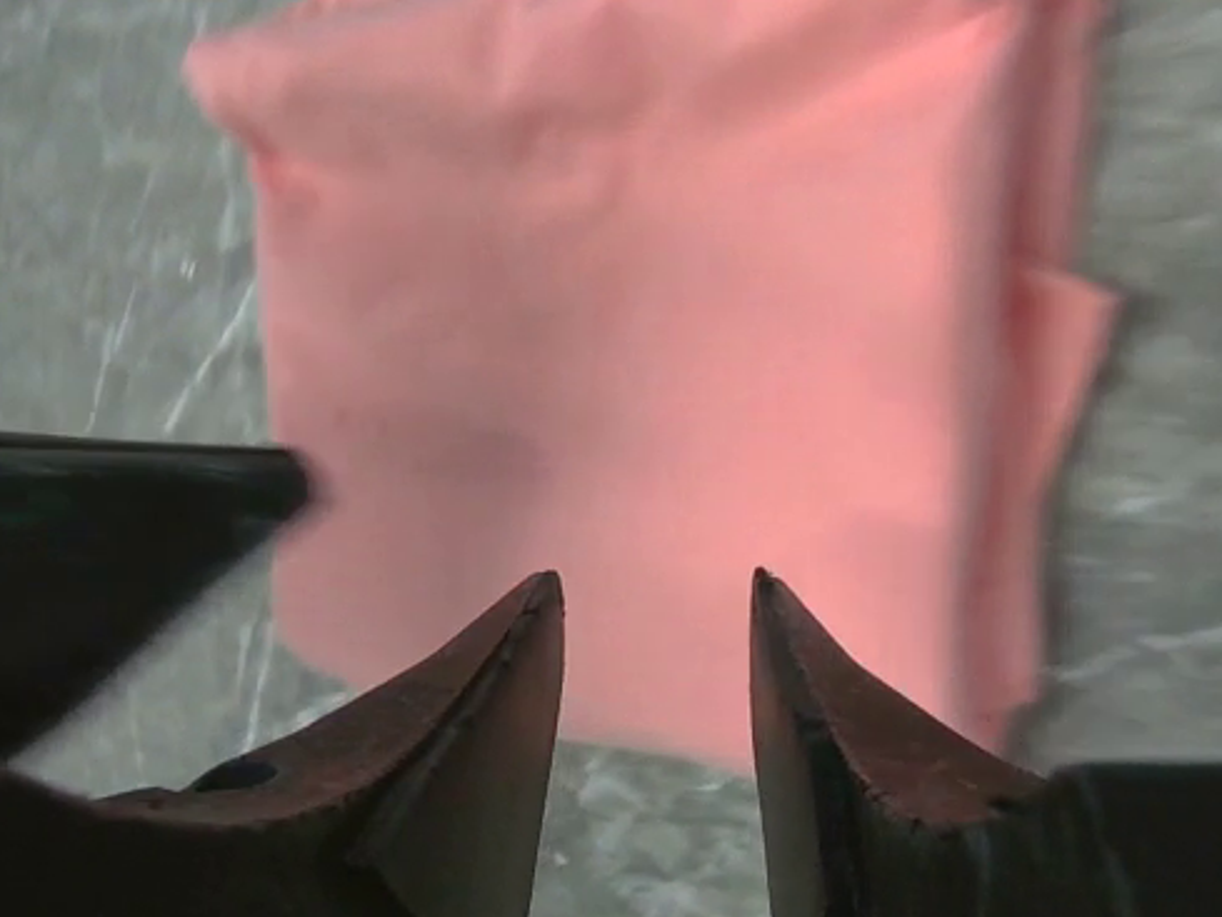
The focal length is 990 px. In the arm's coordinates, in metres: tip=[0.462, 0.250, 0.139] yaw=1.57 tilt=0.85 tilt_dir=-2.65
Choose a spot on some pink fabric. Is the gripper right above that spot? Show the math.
Pink fabric: pixel (663, 238)
Spot straight below the gripper: (873, 496)
Gap right in the image ≈ -0.059 m
Gap up in the image ≈ 0.064 m
Image right, in the arm's axes = (cos(yaw), sin(yaw)) = (cos(1.57), sin(1.57)) = (0.001, 1.000)
Image up, in the arm's axes = (-sin(yaw), cos(yaw)) = (-1.000, 0.001)
Move = gap right × image right + gap up × image up = -0.059 × (0.001, 1.000) + 0.064 × (-1.000, 0.001) = (-0.064, -0.059) m
Goal = tip + move = (0.462, 0.250) + (-0.064, -0.059) = (0.398, 0.191) m
Distance to move = √((-0.064)² + (-0.059)²) = 0.087 m
Lined up (within 0.02 m)? 0.087 ≥ 0.02, so no
